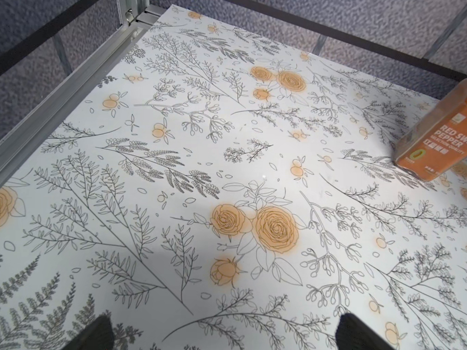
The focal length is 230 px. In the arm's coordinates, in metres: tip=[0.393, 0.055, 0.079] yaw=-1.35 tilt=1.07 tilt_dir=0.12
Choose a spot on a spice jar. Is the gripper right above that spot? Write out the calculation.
Spice jar: pixel (460, 128)
Spot straight below the gripper: (205, 336)
Gap right in the picture ~ 0.211 m
Gap up in the picture ~ 0.145 m
Picture right, in the arm's axes = (cos(yaw), sin(yaw)) = (cos(-1.35), sin(-1.35)) = (0.219, -0.976)
Picture up, in the arm's axes = (-sin(yaw), cos(yaw)) = (0.976, 0.219)
Move = gap right * picture right + gap up * picture up = 0.211 * (0.219, -0.976) + 0.145 * (0.976, 0.219) = (0.188, -0.174) m
Goal = tip + move = (0.393, 0.055) + (0.188, -0.174) = (0.581, -0.119) m
Distance to move = sqrt(0.188**2 + (-0.174)**2) = 0.256 m
Lined up (within 0.02 m)? 0.256 >= 0.02, so no
